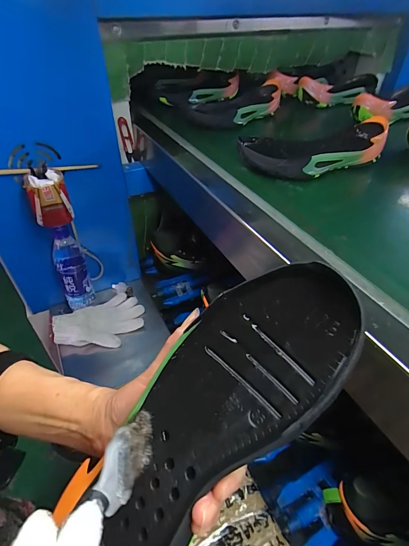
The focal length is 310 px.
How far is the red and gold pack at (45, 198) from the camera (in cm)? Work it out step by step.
Edge pixels: (47, 169), (64, 226)
Real size ≈ 10.8 cm
Apparent size = √((64 - 47)² + (226 - 169)²) = 59 px
Depth = focal length × real size / apparent size = 310 × 10.8 / 59 = 56.7 cm
